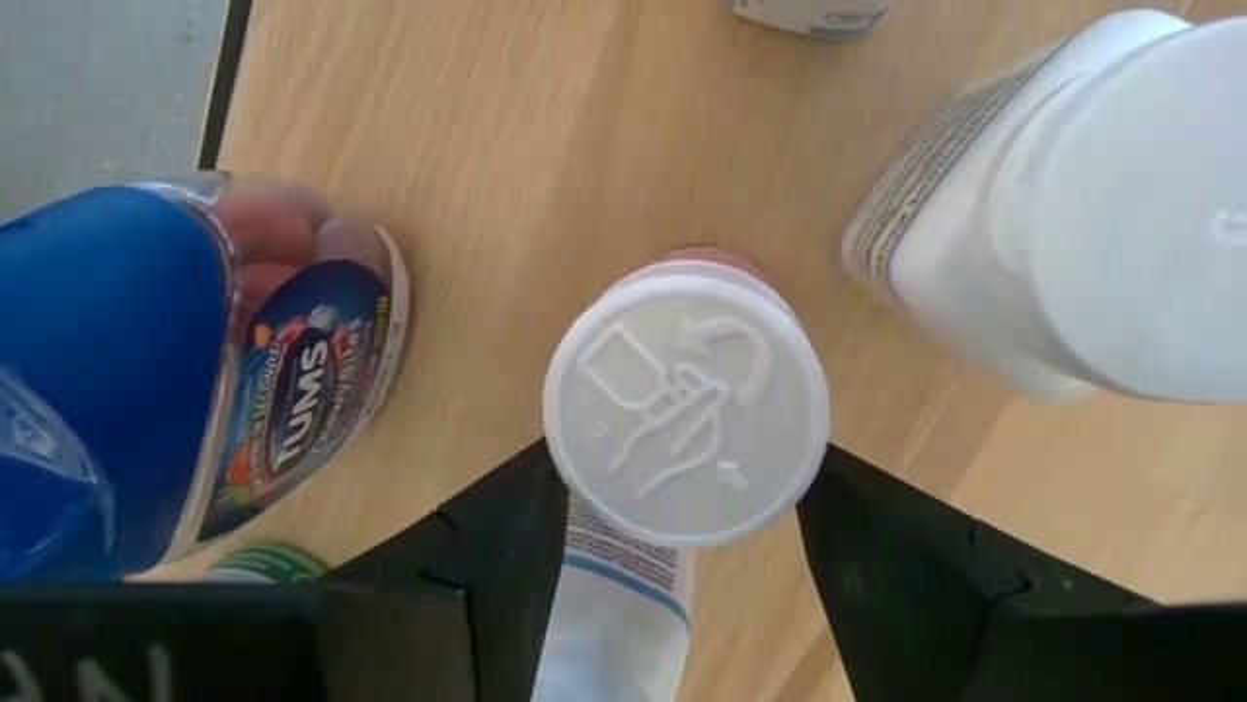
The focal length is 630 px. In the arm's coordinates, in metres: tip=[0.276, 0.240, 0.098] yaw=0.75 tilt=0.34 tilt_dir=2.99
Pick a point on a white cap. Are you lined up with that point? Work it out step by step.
White cap: at (587, 468)
Spot straight below the gripper: (687, 466)
Offset right in the image ≈ -0.010 m
Offset up in the image ≈ 0.007 m
Image right, in the arm's axes = (cos(yaw), sin(yaw)) = (cos(0.75), sin(0.75)) = (0.732, 0.682)
Image up, in the arm's axes = (-sin(yaw), cos(yaw)) = (-0.682, 0.732)
Move = offset right × image right + offset up × image up = -0.010 × (0.732, 0.682) + 0.007 × (-0.682, 0.732) = (-0.012, -0.002) m
Goal = tip + move = (0.276, 0.240) + (-0.012, -0.002) = (0.264, 0.238) m
Length of the move = √((-0.012)² + (-0.002)²) = 0.012 m
Lined up (within 0.02 m)? 0.012 < 0.02, so yes
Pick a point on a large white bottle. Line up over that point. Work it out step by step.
Large white bottle: at (1109, 195)
Spot straight below the gripper: (687, 466)
Offset right in the image ≈ 0.047 m
Offset up in the image ≈ 0.038 m
Image right, in the arm's axes = (cos(yaw), sin(yaw)) = (cos(0.75), sin(0.75)) = (0.732, 0.682)
Image up, in the arm's axes = (-sin(yaw), cos(yaw)) = (-0.682, 0.732)
Move = offset right × image right + offset up × image up = 0.047 × (0.732, 0.682) + 0.038 × (-0.682, 0.732) = (0.008, 0.060) m
Goal = tip + move = (0.276, 0.240) + (0.008, 0.060) = (0.284, 0.300) m
Length of the move = √(0.008² + 0.060²) = 0.061 m
Already lined up (within 0.02 m)? 0.061 ≥ 0.02, so no
